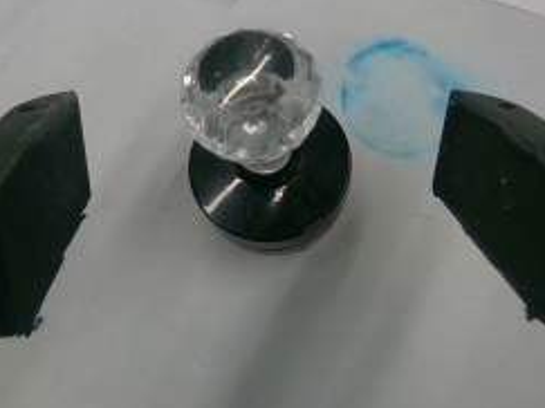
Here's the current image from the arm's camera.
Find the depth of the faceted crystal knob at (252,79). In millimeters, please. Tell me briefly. Depth: 114mm.
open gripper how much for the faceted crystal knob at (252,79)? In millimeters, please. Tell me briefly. The faceted crystal knob at (252,79): about 32mm.
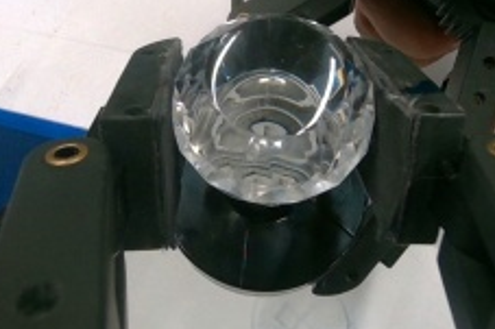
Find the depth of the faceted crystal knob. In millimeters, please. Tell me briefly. Depth: 85mm.
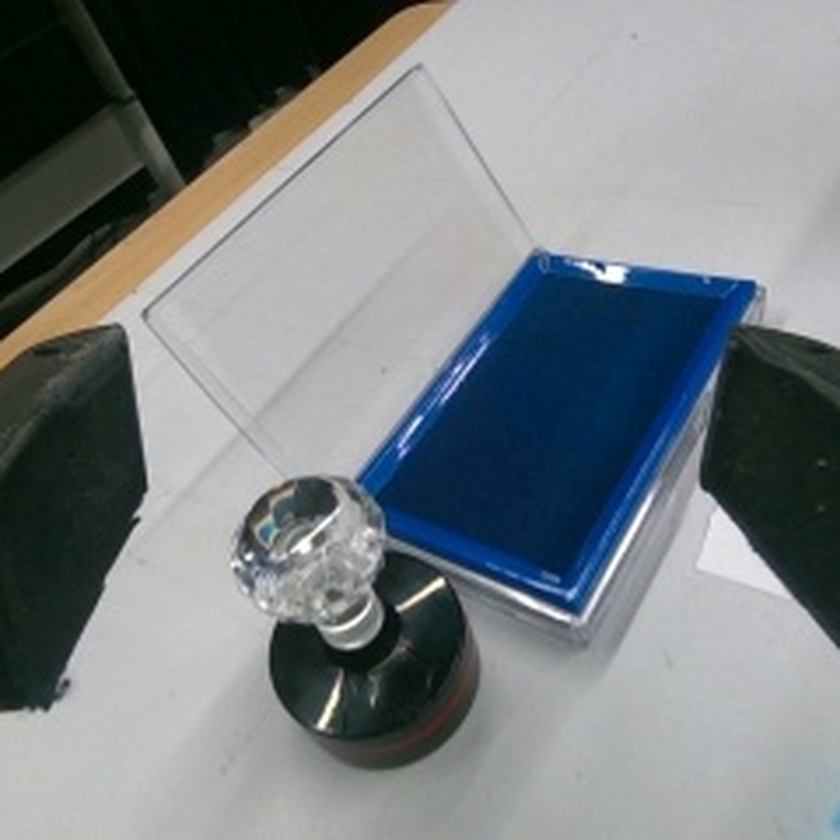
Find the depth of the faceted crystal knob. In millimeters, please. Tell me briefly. Depth: 158mm.
